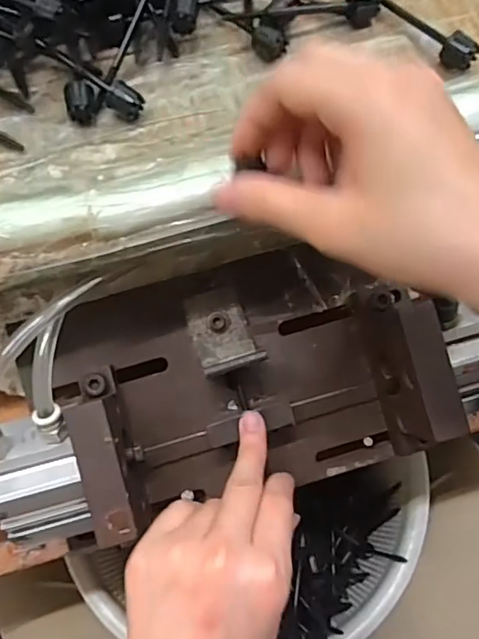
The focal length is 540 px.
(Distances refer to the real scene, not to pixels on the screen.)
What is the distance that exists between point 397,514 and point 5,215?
466 millimetres

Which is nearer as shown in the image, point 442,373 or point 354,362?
point 442,373

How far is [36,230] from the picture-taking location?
0.25 metres

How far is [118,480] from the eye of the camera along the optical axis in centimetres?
26.1

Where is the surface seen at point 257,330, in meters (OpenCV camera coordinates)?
(0.011, 0.007, 0.342)

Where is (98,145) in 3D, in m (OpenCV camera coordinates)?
(-0.073, -0.090, 0.285)

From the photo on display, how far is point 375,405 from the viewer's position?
34.5 cm

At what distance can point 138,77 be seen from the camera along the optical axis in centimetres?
30.5

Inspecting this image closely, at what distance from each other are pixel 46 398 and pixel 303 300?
166 mm

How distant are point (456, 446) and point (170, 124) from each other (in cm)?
45.9

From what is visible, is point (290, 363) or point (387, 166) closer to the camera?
point (387, 166)

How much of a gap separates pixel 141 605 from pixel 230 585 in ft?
0.14

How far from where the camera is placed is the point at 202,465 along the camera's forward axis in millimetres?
326

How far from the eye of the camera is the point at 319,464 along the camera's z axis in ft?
1.11

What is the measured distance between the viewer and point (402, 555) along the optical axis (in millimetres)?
502

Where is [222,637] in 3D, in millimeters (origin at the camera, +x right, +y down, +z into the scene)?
(-7, 130, 215)

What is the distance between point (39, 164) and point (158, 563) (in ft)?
0.66

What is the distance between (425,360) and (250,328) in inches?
4.32

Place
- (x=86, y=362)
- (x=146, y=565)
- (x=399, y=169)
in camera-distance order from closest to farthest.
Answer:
1. (x=399, y=169)
2. (x=146, y=565)
3. (x=86, y=362)

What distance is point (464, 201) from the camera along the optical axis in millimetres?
185

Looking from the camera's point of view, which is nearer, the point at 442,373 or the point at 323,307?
the point at 442,373

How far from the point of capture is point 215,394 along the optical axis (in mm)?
337

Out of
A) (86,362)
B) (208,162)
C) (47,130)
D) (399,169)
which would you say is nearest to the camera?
(399,169)
